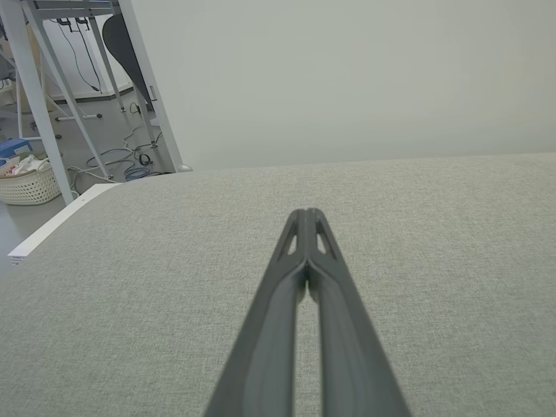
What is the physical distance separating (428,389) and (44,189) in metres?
1.542

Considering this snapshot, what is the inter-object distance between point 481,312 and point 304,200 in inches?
8.73

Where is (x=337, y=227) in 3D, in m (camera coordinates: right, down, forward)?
(0.069, 0.022, 0.317)

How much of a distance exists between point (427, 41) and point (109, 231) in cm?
64.8

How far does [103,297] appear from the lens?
285 mm

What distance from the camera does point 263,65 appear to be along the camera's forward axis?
610 mm

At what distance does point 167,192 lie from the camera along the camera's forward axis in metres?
0.449

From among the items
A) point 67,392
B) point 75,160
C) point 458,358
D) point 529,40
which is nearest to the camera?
point 458,358

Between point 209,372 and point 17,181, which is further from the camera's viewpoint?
point 17,181

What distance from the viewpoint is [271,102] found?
66.0 centimetres

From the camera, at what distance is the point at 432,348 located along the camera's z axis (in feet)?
0.664

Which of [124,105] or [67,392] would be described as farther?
[124,105]

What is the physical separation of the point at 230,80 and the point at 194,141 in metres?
0.200

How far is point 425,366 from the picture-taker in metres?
0.194

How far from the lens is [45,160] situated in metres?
1.249

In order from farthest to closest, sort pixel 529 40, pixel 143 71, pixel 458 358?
pixel 143 71 > pixel 529 40 > pixel 458 358

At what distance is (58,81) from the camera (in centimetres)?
117.7

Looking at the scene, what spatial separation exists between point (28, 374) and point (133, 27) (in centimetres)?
65.9

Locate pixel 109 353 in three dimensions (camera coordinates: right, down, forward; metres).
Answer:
(-0.136, 0.118, 0.237)

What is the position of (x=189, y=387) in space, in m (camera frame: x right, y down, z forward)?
(-0.063, 0.129, 0.208)

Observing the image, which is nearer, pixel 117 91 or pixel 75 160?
pixel 75 160

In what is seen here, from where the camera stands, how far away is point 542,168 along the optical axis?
38.7 centimetres

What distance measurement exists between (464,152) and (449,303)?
564 millimetres
